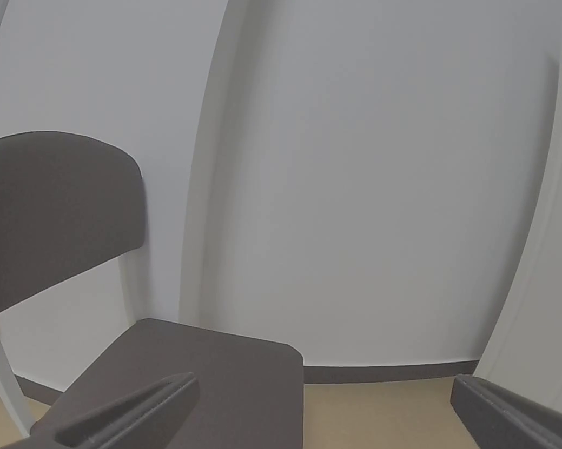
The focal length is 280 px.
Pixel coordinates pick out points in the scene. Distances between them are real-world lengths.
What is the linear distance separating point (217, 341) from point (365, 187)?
0.640 meters

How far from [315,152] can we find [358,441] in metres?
0.967

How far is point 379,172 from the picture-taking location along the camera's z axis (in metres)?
0.875

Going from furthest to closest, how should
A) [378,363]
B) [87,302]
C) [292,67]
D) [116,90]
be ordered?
[378,363] → [292,67] → [87,302] → [116,90]

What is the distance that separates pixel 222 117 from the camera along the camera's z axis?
0.788m

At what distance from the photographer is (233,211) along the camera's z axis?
2.854 feet

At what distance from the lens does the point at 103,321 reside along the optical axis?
0.584m

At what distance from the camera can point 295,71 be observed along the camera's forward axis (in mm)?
793

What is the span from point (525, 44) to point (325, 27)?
899 millimetres

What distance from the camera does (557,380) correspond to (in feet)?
1.646

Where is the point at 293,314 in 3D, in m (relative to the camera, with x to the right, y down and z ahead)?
(0.039, 0.316, 0.958)

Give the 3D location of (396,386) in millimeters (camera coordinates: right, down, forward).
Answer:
(491, 712, 1037)

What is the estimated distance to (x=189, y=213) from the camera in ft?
2.038

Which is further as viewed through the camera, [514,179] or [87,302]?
[514,179]

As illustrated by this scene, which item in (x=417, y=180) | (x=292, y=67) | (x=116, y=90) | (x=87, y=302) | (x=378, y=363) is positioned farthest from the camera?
(x=378, y=363)

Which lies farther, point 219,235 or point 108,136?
point 219,235

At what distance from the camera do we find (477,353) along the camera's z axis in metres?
1.093

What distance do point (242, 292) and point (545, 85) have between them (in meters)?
1.552

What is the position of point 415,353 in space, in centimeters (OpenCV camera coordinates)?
(57.6, 56.4, 105.0)

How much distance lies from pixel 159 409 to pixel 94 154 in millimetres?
454

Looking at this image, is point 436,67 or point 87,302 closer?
point 87,302

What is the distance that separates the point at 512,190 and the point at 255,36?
44.71 inches

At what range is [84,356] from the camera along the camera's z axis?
0.606 m
